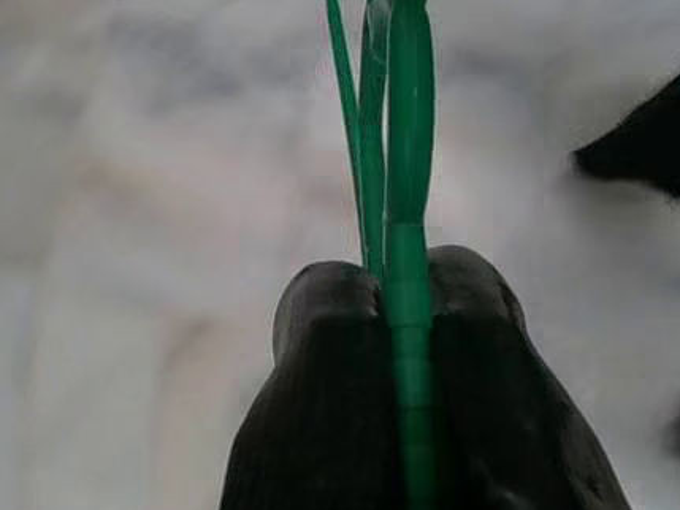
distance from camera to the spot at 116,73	785 millimeters.
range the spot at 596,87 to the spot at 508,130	125 millimeters.
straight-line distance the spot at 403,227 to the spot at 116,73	792 millimeters.
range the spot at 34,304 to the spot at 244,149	308 millimeters.
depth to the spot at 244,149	759 millimeters.
